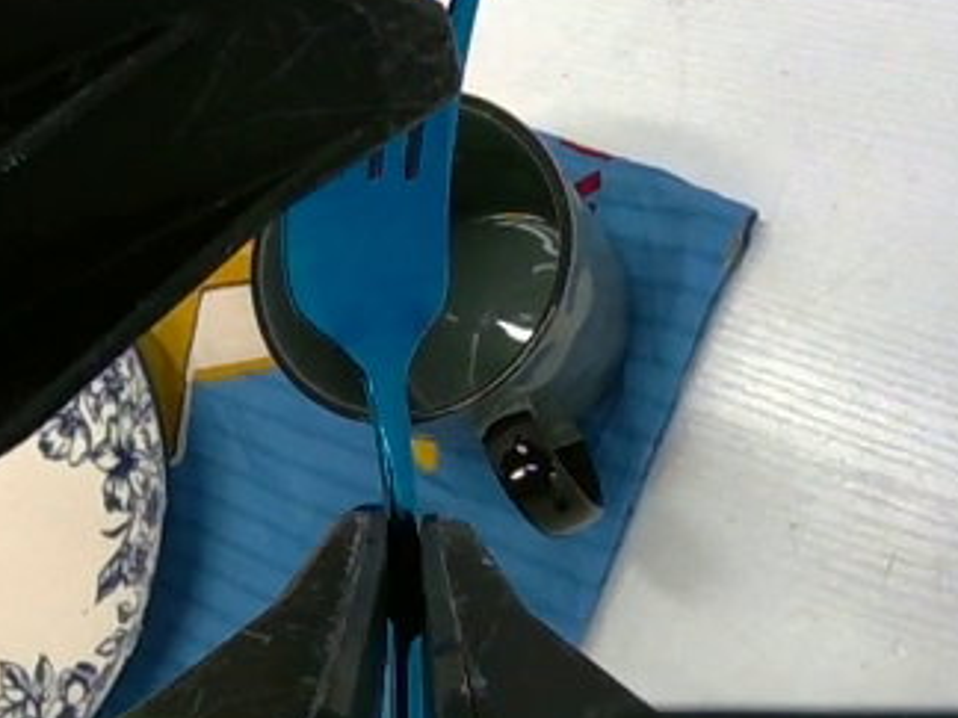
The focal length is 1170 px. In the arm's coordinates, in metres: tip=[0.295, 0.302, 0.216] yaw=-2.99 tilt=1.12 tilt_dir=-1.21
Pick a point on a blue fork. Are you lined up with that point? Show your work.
Blue fork: at (368, 246)
Where the gripper would land if lowered straight down: (401, 539)
Error right in the picture ≈ 0.005 m, after correcting for the viewing angle (in raw pixels, the point is left of the landing spot)
Error up in the picture ≈ 0.032 m
Picture right, in the arm's axes = (cos(yaw), sin(yaw)) = (cos(-2.99), sin(-2.99)) = (-0.989, -0.151)
Picture up, in the arm's axes = (-sin(yaw), cos(yaw)) = (0.151, -0.989)
Move = error right * picture right + error up * picture up = 0.005 * (-0.989, -0.151) + 0.032 * (0.151, -0.989) = (0.000, -0.032) m
Target = tip + move = (0.295, 0.302) + (0.000, -0.032) = (0.295, 0.270) m
Distance to move = sqrt(0.000^2 + (-0.032)^2) = 0.032 m
Lined up (within 0.02 m)? 0.032 >= 0.02, so no
